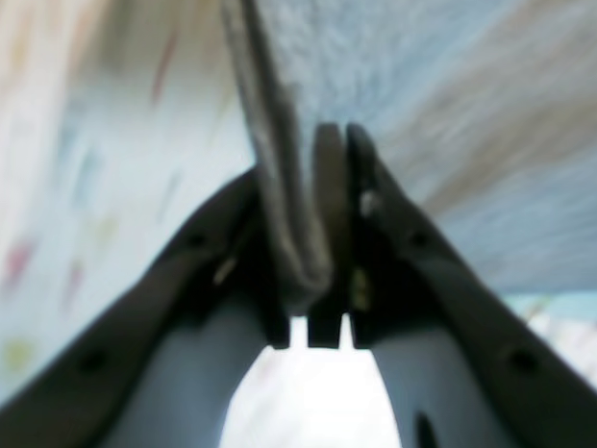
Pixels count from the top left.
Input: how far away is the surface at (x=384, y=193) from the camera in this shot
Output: ~9.9 centimeters
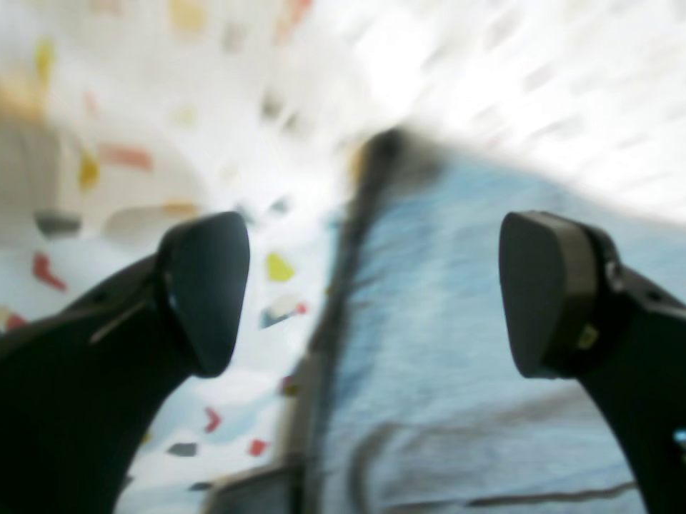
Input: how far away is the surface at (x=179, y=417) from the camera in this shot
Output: ~15.1 centimeters
